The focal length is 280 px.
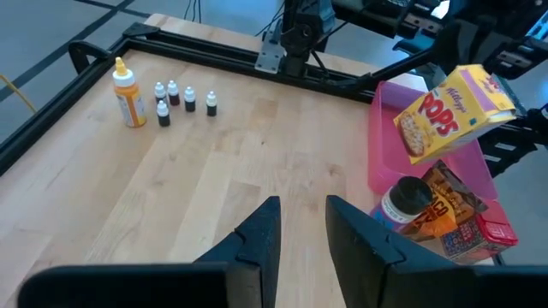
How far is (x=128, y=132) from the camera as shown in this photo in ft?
1.498

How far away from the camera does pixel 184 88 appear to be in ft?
1.801

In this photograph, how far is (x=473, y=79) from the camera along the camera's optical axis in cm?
28.7

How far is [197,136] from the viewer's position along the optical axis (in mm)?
477

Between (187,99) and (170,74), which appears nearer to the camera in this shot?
(187,99)

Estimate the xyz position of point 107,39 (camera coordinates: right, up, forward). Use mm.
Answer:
(-1237, 859, 2011)

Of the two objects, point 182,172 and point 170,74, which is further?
point 170,74

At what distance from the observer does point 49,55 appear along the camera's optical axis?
179.1cm

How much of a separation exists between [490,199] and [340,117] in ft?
0.954

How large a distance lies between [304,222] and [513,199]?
1.843 metres

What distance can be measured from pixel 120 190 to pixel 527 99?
3.293 meters

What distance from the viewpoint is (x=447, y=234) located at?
42.2cm

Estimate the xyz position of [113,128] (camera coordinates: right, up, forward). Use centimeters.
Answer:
(-26.9, 4.7, 45.5)

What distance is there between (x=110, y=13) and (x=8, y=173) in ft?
8.001

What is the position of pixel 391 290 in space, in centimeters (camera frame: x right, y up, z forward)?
(2.4, -2.8, 5.7)

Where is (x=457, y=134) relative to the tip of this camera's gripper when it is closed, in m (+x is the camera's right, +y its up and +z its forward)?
(0.181, 0.042, 0.180)

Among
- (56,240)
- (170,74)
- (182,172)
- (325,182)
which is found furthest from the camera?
(170,74)

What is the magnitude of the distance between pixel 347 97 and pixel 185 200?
16.41 inches

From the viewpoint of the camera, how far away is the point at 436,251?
1.362ft

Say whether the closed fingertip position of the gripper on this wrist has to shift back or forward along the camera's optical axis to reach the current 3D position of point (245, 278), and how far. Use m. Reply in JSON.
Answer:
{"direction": "back", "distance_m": 0.064}

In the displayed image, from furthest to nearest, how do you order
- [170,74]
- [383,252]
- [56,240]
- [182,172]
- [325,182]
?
1. [170,74]
2. [325,182]
3. [182,172]
4. [56,240]
5. [383,252]

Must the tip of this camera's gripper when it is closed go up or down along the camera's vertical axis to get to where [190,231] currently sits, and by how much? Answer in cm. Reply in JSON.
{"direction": "down", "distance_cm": 8.0}

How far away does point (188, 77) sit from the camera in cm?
57.5

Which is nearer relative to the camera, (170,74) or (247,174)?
(247,174)

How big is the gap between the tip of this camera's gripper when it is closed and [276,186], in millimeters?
331

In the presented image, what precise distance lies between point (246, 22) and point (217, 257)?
260.6 cm

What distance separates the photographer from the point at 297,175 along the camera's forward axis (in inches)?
18.15
